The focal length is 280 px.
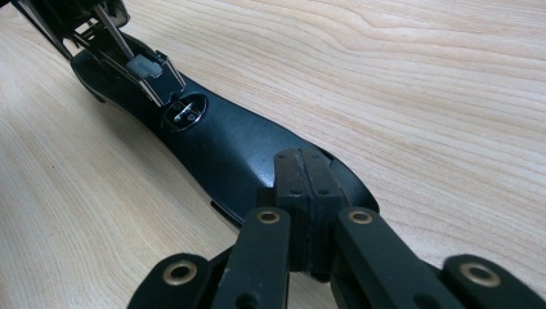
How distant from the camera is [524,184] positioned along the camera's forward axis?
0.110 m

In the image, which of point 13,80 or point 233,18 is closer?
point 233,18

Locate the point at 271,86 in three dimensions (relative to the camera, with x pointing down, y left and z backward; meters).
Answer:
(-0.041, 0.001, -0.171)

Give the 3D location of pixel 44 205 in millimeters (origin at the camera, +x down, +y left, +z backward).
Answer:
(30, 133, -161)

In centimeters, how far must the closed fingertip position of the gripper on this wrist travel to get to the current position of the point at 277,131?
2.3

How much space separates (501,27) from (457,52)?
0.030m

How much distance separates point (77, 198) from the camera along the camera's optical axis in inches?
6.22

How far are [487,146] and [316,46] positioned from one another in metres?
0.111

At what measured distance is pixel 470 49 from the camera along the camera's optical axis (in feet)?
0.498

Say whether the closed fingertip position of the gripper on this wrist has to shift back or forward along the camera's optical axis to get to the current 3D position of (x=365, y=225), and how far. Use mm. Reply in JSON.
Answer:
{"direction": "back", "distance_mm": 49}

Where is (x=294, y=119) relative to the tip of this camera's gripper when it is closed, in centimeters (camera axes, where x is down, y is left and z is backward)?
(-2.6, -0.3, -4.1)

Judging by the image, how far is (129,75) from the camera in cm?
14.0

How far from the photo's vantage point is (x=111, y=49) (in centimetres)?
14.6

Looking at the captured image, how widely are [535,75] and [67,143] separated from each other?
271 mm

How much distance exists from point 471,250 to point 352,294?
0.068 metres

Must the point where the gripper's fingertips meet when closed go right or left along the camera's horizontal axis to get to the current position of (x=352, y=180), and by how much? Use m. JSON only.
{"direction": "right", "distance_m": 0.020}

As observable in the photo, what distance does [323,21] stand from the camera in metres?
0.194

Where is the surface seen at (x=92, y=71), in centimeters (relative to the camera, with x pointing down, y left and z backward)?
(-5.3, 11.6, -17.8)

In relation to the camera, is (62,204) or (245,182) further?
(62,204)

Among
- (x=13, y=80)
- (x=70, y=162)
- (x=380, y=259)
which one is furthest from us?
(x=13, y=80)

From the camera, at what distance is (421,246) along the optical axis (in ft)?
0.348

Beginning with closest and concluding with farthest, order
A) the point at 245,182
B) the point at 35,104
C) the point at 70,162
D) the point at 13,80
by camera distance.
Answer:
the point at 245,182 → the point at 70,162 → the point at 35,104 → the point at 13,80

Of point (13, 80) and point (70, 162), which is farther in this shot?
point (13, 80)

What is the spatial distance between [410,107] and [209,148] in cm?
10.4

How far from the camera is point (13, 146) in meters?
0.198

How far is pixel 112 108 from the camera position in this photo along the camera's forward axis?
195mm

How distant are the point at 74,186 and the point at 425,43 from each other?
0.731ft
